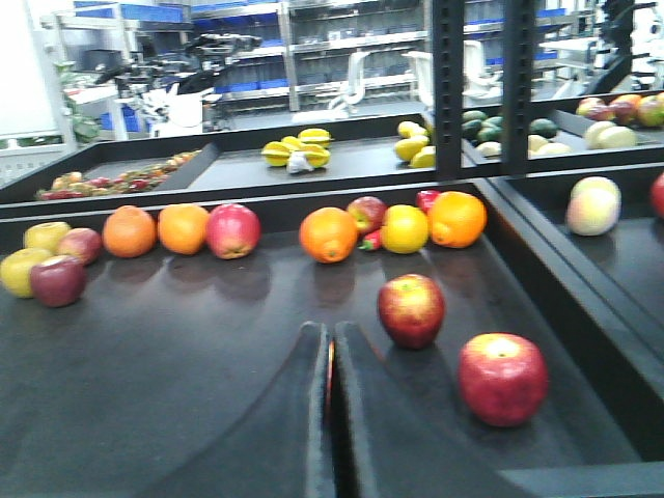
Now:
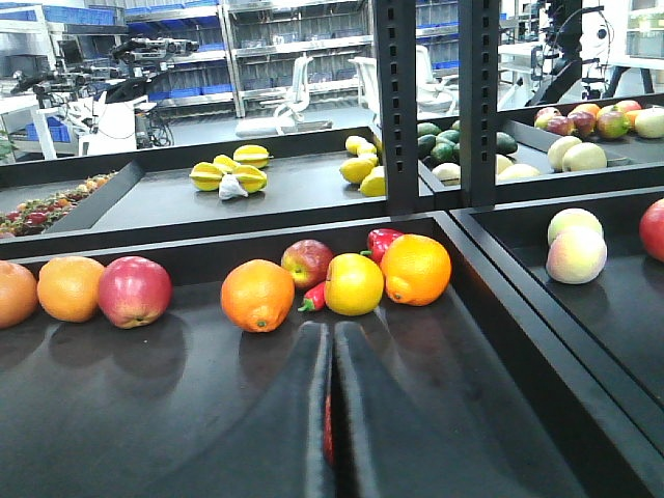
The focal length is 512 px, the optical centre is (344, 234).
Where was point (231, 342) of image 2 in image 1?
[307, 269]
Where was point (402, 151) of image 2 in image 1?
[449, 126]
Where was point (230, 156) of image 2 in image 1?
[296, 137]
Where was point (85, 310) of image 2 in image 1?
[195, 245]
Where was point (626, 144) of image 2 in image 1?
[661, 131]
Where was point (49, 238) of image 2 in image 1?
[157, 194]
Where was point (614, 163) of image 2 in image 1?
[642, 144]
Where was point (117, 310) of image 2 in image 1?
[221, 242]
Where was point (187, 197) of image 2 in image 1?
[260, 171]
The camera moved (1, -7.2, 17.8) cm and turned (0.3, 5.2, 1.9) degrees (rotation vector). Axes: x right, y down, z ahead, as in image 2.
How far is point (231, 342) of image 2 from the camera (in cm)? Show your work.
In image 1: (307, 269)
Lens distortion: small
Corrected for the turn = (307, 269) rotated by (-0.3, -5.2, -1.9) degrees = (261, 274)
Disparity in y = 274 - 342 = -68 px
Pixels from centre = 274 - 234 = 40 px
Depth = (focal length * move down - pixels from centre * move ahead) / disparity = (512 * (-7.2) - 40 * 17.8) / (-68) = (-3686.4 - 712) / (-68) = -4398.4 / (-68) = 64.7 cm
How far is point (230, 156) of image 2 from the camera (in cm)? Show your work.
In image 1: (296, 137)
Lens distortion: small
Corrected for the turn = (296, 137) rotated by (-0.3, -5.2, -1.9) degrees = (245, 141)
Disparity in x = 245 - 230 = 15 px
Pixels from centre = 245 - 344 = -99 px
Depth = (focal length * move right - pixels from centre * move ahead) / disparity = (512 * 1 - (-99) * 17.8) / 15 = (512 - (-1762.2)) / 15 = 2274.2 / 15 = 151.6 cm
